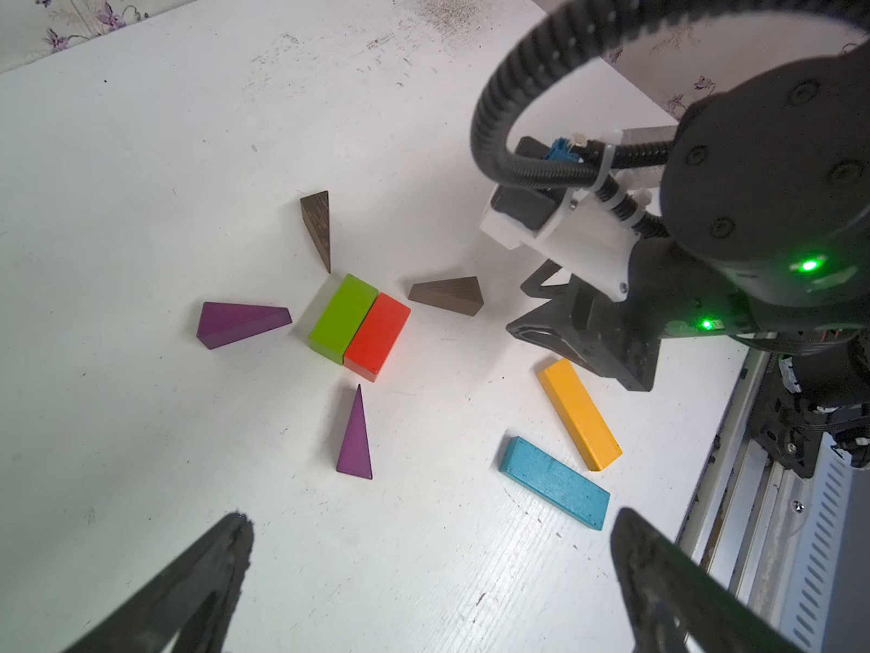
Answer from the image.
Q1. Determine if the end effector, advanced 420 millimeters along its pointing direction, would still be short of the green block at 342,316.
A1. No

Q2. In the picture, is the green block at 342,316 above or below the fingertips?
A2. Above

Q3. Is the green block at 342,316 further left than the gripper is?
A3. Yes

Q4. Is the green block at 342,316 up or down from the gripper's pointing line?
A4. Down

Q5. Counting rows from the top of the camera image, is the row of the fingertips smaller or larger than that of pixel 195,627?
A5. Smaller

